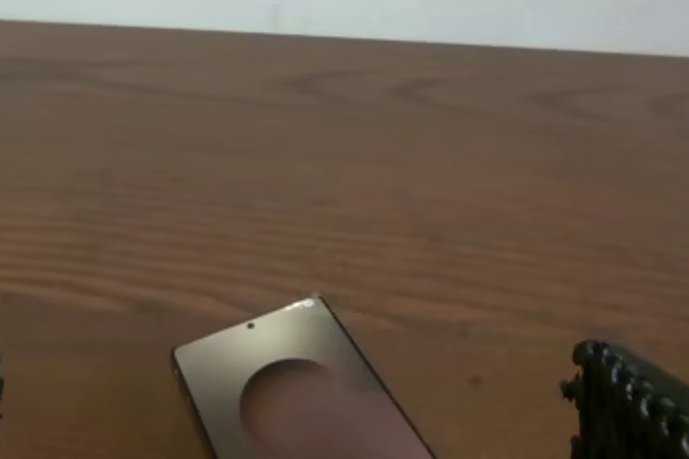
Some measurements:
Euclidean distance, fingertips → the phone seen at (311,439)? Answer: Around 17.9 cm, I'd say.
